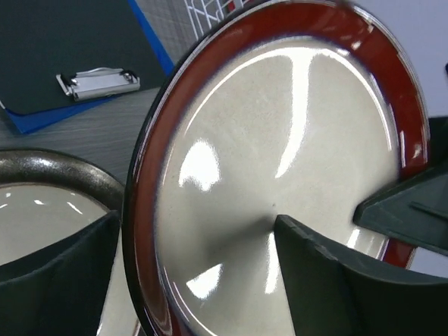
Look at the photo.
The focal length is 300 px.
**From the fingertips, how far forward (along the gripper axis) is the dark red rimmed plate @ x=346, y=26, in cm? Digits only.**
6.8

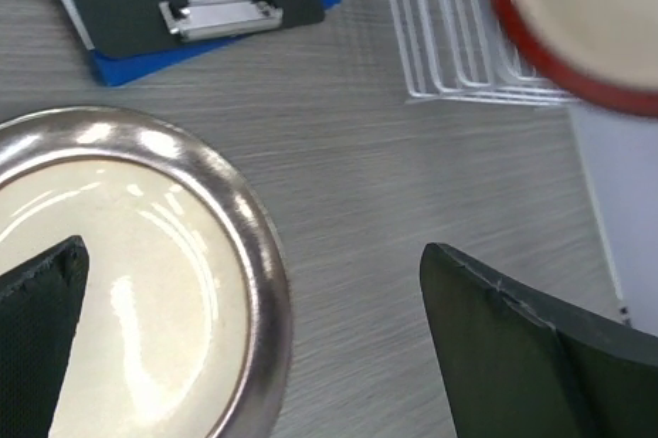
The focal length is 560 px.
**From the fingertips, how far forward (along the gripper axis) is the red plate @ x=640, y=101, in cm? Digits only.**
14.0

